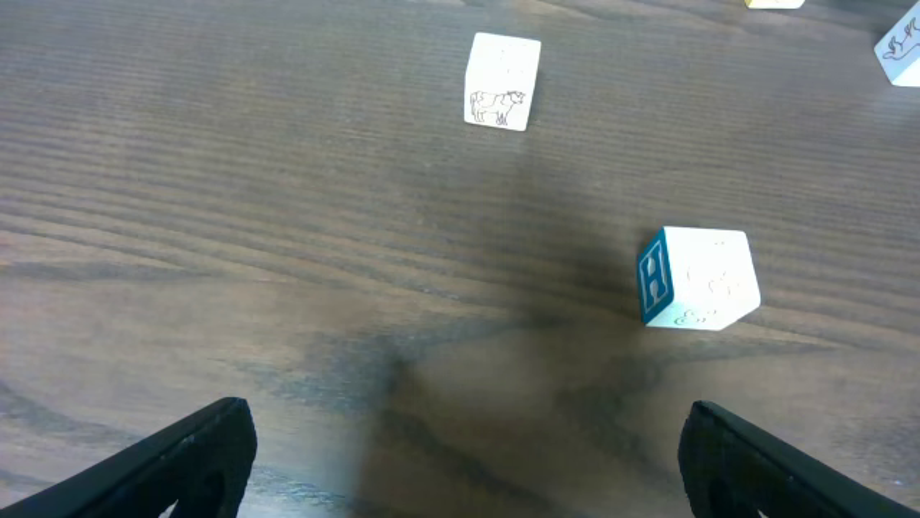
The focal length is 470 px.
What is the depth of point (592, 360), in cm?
18.3
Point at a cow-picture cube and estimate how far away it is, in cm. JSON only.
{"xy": [896, 59], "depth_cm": 24.9}
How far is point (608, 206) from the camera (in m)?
0.212
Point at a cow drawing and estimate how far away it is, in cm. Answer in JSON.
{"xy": [486, 102], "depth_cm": 21.3}
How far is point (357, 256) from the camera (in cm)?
19.8
